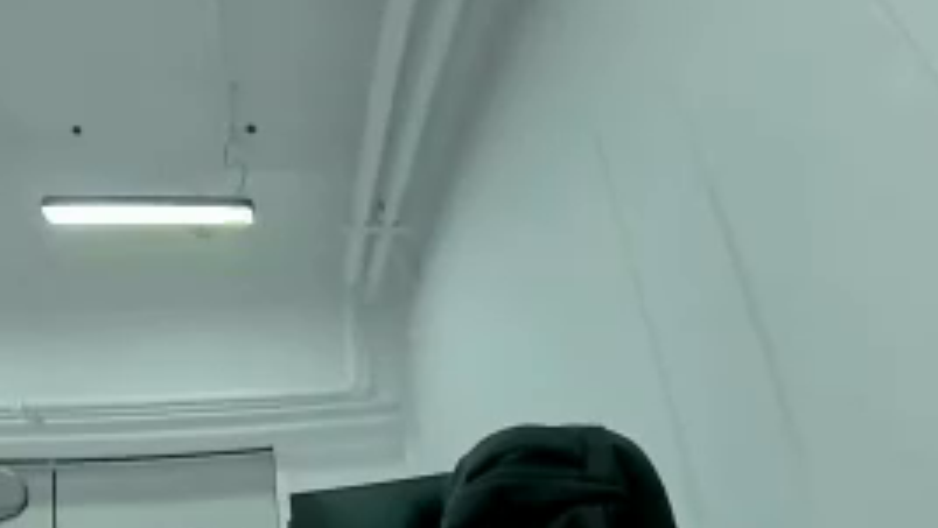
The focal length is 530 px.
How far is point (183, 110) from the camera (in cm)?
249.7
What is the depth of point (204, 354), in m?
3.405
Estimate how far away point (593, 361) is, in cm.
148.5
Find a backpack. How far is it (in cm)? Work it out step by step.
Position in the image: (575, 491)
Opposite edges: (450, 488), (670, 507)
Apparent size = sqrt((670 - 450)^2 + (507 - 488)^2) = 221 px
Real size: about 28.3 cm
Depth = focal length * real size / apparent size = 530 * 28.3 / 221 = 67.9 cm
